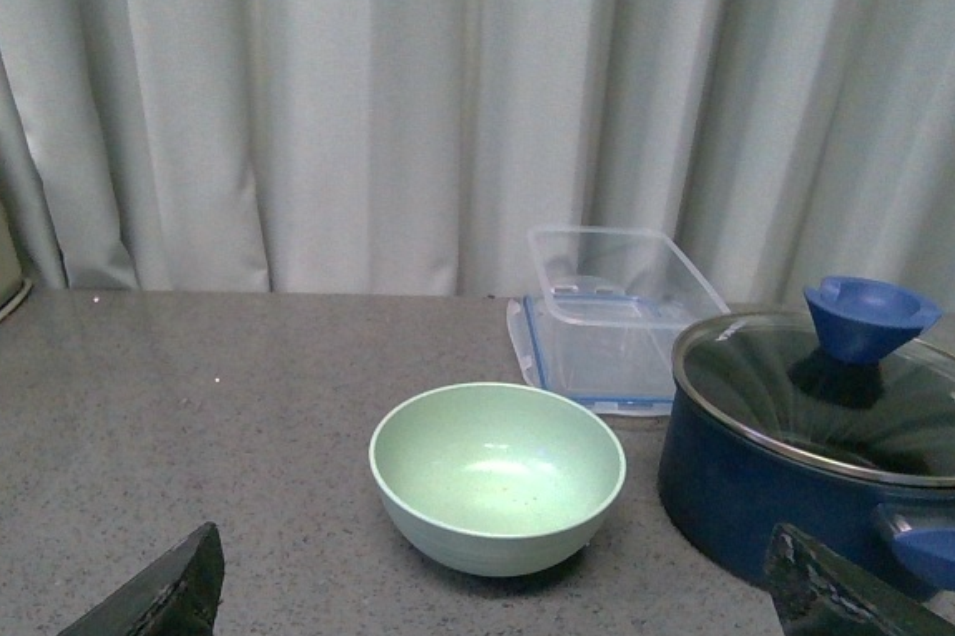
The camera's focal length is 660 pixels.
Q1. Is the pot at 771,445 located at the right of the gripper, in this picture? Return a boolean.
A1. true

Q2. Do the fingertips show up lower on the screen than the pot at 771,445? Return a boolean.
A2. true

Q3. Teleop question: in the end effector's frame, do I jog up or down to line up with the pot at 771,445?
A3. down

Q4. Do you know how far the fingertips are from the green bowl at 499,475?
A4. roughly 12.6 inches

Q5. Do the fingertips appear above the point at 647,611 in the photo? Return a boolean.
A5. true

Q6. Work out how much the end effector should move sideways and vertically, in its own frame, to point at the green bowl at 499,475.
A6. right 1.4 inches, then down 7.3 inches

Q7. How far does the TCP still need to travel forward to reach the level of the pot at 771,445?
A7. roughly 7.1 inches

